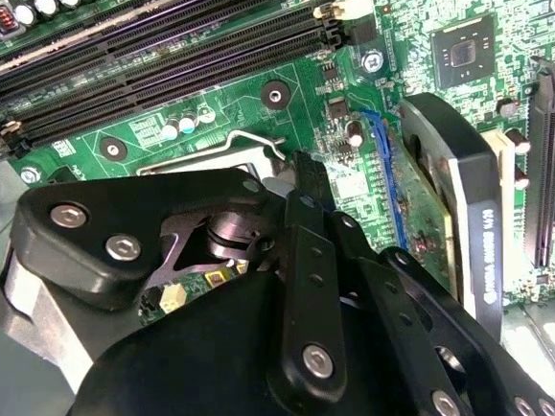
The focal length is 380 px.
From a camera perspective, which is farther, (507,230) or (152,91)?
(507,230)

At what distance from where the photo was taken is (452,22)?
0.443 ft

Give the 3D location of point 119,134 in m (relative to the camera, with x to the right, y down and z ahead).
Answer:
(-0.068, -0.032, 0.162)

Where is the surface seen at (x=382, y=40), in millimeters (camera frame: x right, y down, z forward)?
(39, -62, 139)

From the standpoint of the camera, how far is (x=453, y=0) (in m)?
0.131

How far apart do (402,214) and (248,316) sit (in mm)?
103

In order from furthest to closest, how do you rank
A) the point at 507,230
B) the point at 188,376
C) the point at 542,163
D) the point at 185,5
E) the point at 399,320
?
the point at 507,230 → the point at 542,163 → the point at 185,5 → the point at 399,320 → the point at 188,376

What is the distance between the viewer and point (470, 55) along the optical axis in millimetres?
141

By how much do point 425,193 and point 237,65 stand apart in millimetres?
82

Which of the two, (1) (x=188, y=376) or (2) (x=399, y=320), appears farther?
(2) (x=399, y=320)

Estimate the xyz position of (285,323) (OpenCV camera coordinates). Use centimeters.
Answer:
(0.1, 2.1, 6.9)

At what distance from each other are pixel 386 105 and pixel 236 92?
0.201ft

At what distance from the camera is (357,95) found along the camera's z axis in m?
0.151

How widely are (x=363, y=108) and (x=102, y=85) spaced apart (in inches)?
3.99

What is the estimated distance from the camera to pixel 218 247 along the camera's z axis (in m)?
0.112

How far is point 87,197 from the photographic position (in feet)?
0.259

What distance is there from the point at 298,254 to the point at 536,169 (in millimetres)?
131

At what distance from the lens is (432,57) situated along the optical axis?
14.2 centimetres

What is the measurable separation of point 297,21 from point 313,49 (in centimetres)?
1.1

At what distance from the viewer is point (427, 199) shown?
106 mm

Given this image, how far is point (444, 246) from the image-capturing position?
4.05 inches

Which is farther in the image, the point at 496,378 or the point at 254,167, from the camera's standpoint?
the point at 254,167

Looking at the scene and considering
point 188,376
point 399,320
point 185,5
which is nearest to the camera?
point 188,376
